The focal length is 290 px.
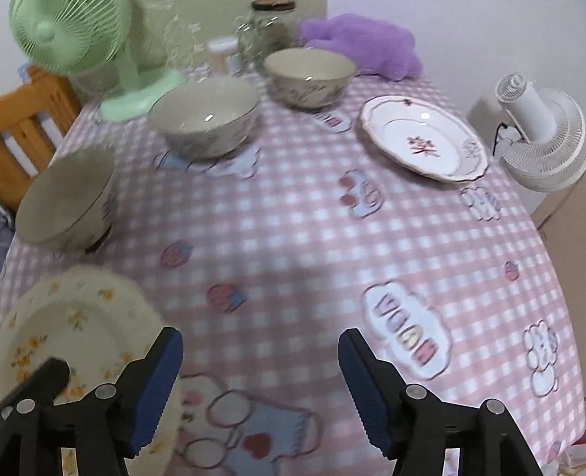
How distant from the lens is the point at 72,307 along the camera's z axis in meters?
0.182

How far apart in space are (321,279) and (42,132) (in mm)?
764

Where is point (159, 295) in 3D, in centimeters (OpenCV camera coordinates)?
(-11.7, 5.0, 23.5)

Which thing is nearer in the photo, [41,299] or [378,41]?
[41,299]

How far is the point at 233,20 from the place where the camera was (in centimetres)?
43.9

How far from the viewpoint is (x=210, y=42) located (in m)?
0.402

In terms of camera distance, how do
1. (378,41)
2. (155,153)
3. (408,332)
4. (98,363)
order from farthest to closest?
(378,41), (155,153), (408,332), (98,363)

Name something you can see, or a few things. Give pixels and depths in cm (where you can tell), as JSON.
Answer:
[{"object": "pink checked cloth", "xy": [309, 242], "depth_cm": 26.8}, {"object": "red flower", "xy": [423, 137], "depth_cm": 36.2}, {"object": "white fan", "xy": [546, 137]}]

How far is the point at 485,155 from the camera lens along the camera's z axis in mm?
312

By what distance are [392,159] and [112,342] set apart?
1.152ft

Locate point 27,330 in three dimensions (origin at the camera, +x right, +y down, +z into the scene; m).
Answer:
(-0.232, 0.078, 0.167)

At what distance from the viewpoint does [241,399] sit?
191 millimetres

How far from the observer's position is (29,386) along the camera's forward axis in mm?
72

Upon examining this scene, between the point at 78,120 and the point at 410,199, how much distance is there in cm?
58.0

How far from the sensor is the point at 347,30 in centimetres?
42.1

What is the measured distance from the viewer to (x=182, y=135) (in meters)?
0.255

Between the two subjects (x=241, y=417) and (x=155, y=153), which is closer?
(x=241, y=417)
